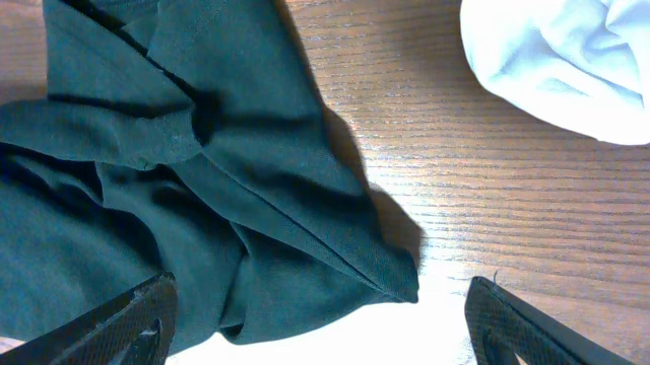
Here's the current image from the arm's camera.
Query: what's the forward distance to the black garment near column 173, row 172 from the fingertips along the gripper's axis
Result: around 4.9 inches
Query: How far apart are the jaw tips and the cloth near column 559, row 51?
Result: around 6.1 inches
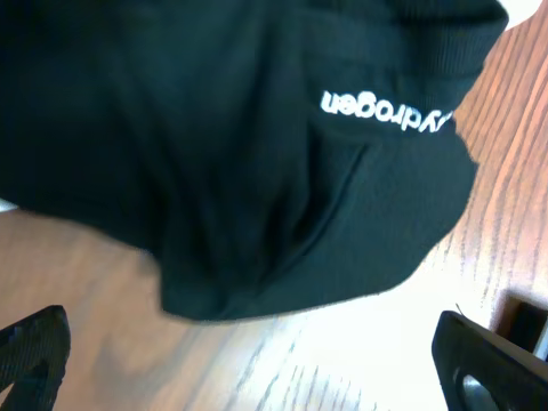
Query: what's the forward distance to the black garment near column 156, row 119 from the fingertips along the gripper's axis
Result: around 4.1 inches
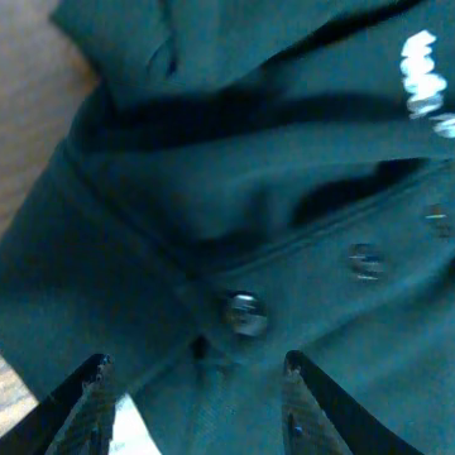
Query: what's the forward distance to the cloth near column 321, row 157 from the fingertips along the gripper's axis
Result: around 2.4 inches
